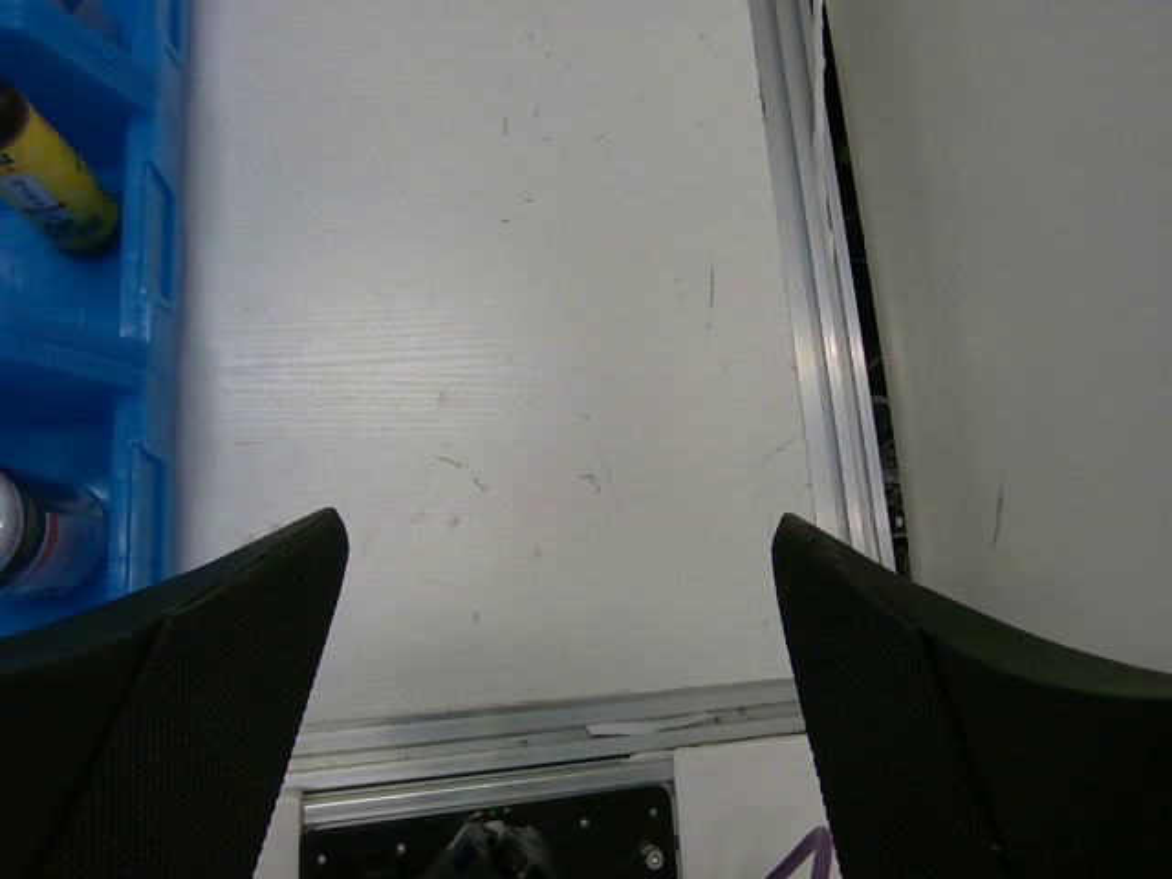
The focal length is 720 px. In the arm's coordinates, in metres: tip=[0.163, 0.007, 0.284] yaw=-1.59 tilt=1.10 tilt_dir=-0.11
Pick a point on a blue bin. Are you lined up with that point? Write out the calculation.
Blue bin: pixel (107, 92)
Where the gripper would land, going straight down: (489, 575)
Gap right in the image ≈ -0.201 m
Gap up in the image ≈ 0.231 m
Image right, in the arm's axes = (cos(yaw), sin(yaw)) = (cos(-1.59), sin(-1.59)) = (-0.019, -1.000)
Image up, in the arm's axes = (-sin(yaw), cos(yaw)) = (1.000, -0.019)
Move = gap right * image right + gap up * image up = -0.201 * (-0.019, -1.000) + 0.231 * (1.000, -0.019) = (0.235, 0.197) m
Target = tip + move = (0.163, 0.007) + (0.235, 0.197) = (0.398, 0.204) m
Length of the move = sqrt(0.235^2 + 0.197^2) = 0.307 m
Lined up (within 0.02 m)? 0.307 >= 0.02, so no
